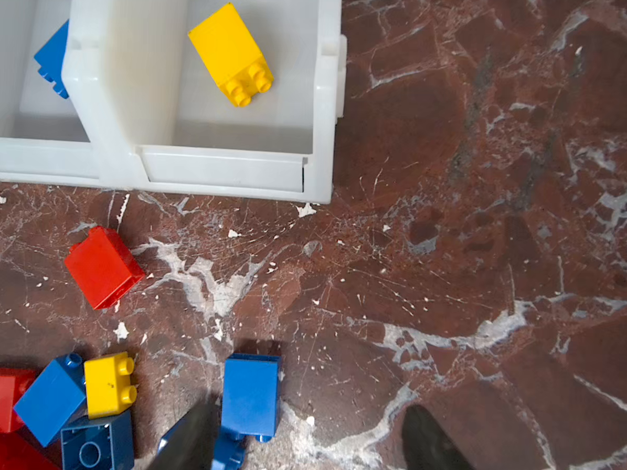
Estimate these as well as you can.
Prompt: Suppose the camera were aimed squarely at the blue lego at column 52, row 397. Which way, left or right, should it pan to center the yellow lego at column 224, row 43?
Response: right

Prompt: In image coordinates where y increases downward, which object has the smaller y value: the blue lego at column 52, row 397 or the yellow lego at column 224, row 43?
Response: the yellow lego

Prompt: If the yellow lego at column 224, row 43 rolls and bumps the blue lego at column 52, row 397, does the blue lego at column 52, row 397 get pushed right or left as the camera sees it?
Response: left

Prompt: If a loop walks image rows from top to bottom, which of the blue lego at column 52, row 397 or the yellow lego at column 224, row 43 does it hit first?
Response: the yellow lego

